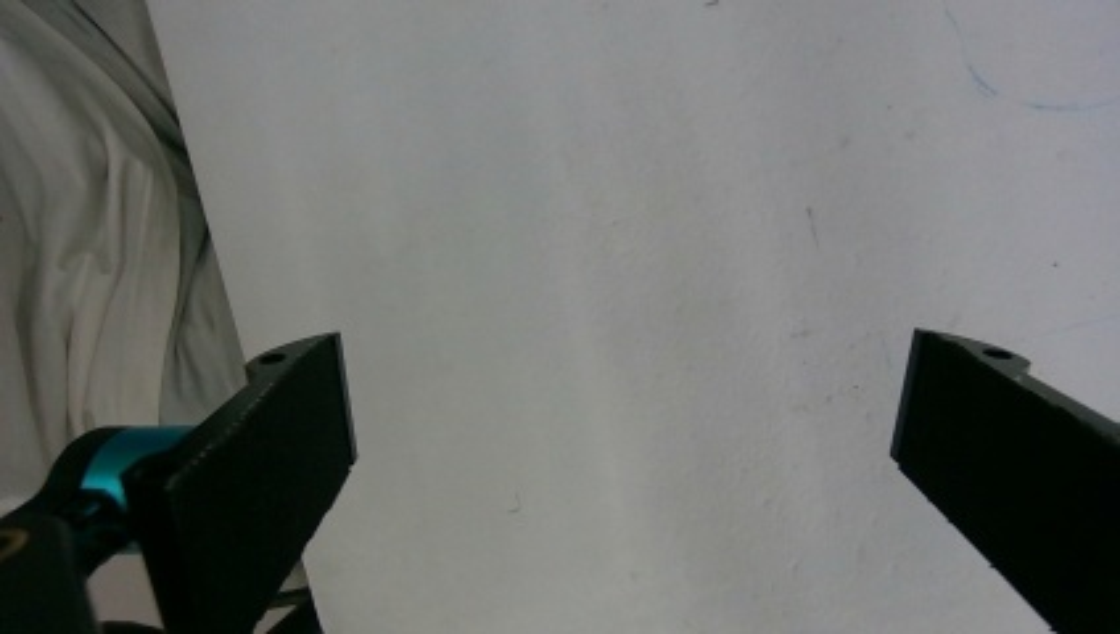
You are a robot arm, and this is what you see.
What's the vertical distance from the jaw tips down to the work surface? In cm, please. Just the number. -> 11.1
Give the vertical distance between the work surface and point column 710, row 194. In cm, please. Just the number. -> 0.0
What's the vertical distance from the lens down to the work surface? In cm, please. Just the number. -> 22.3
